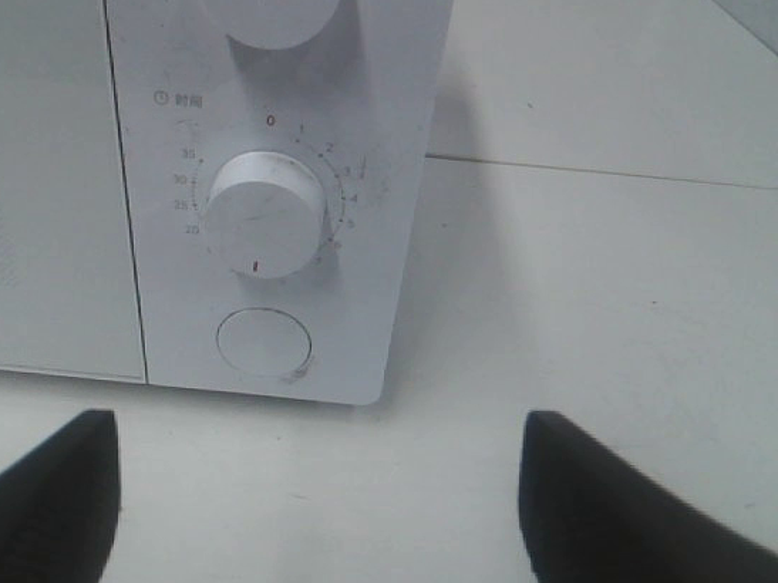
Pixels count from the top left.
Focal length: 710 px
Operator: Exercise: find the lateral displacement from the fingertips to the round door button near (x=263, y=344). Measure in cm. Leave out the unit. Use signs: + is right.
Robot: -1.9
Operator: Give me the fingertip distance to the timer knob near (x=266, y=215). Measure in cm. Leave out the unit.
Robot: 10.5
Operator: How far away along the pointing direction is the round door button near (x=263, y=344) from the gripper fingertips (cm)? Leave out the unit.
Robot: 13.8
